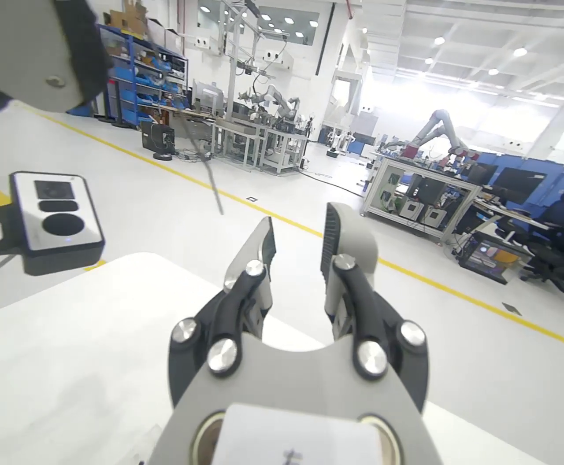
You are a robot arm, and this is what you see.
For this image, determine the depth of the surface at (x=314, y=87).
[A] 230 centimetres
[B] 141 centimetres
[C] 608 centimetres
[D] 374 centimetres
Answer:
C
The surface at (x=517, y=378) further away than the surface at (x=433, y=264)?
[A] No
[B] Yes
Answer:
A
Say the depth of the surface at (x=478, y=100).
[A] 319 centimetres
[B] 188 centimetres
[C] 542 centimetres
[D] 111 centimetres
Answer:
C
Is the surface at (x=94, y=432) in excess of 42 centimetres from the lens?
[A] Yes
[B] No
Answer:
B
depth of the surface at (x=416, y=24)
[A] 499 centimetres
[B] 1680 centimetres
[C] 916 centimetres
[D] 272 centimetres
Answer:
A
